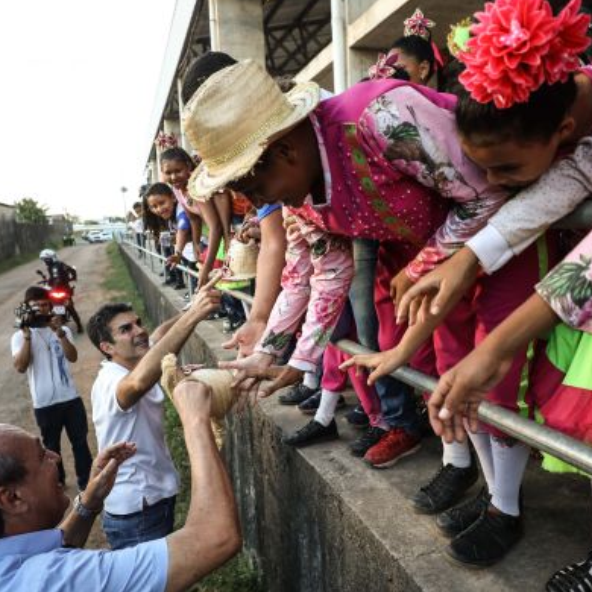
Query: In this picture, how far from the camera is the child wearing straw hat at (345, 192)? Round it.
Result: The child wearing straw hat at (345, 192) sits about 1.7 metres away.
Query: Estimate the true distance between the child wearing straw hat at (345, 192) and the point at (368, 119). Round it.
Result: Roughly 0.2 metres.
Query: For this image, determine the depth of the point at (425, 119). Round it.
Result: Its depth is about 1.5 metres.
